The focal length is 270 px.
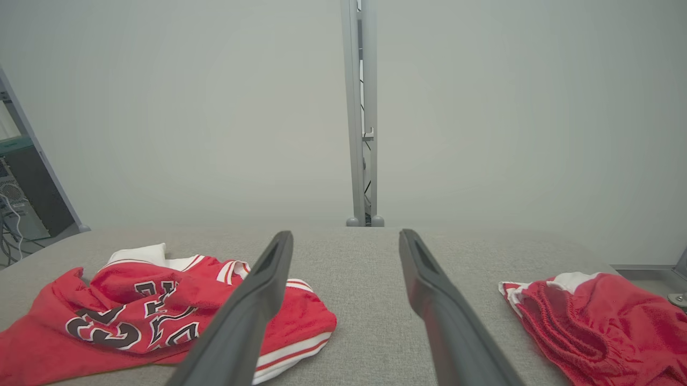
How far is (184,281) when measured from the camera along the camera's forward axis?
10.40 inches

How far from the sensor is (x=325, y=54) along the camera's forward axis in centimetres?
62.7

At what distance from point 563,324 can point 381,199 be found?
0.567 m

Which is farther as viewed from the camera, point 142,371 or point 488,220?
point 488,220

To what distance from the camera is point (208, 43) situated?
2.087 ft

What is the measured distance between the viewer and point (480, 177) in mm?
713

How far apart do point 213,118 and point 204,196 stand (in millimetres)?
243

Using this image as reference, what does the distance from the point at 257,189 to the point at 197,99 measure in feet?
0.924

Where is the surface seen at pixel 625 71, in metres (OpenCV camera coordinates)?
(0.634, -0.324, 0.557)

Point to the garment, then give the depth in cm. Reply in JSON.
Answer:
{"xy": [134, 316], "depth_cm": 26.5}

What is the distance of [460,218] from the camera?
2.546 ft

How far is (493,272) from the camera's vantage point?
358mm

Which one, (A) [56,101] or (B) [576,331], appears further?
(A) [56,101]

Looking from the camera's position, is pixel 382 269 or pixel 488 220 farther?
pixel 488 220

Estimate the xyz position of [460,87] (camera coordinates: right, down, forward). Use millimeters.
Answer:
(280, -303, 624)

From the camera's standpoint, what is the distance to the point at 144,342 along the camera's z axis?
0.256 m

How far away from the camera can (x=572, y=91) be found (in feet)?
1.946

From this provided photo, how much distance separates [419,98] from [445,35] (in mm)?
139
